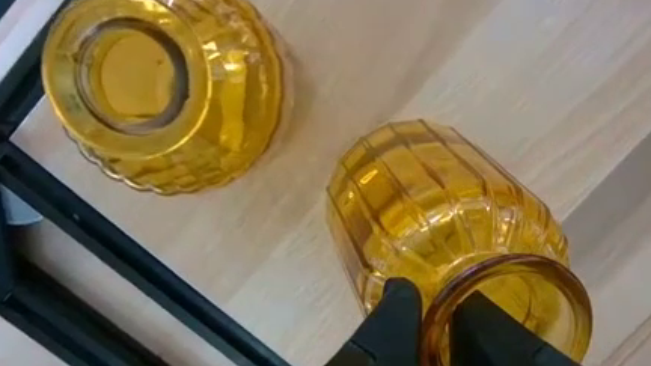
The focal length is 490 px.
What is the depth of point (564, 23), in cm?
20.3
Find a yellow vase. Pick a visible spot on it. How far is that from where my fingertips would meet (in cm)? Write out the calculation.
Where the fingertips would meet: at (438, 305), depth ≈ 11.0 cm
Yellow vase: at (439, 234), depth ≈ 10.9 cm
Ahead = object depth - fingertip depth = 10.9 - 11.0 = -0.1 cm
Right of the fingertips ≈ 0.0 cm
Down from the fingertips ≈ -1.6 cm
Straight-line distance = √(ahead² + right² + down²) = √((-0.1)² + 0.0² + (-1.6)²) = 1.6 cm
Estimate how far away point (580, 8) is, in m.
0.202
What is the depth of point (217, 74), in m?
0.116
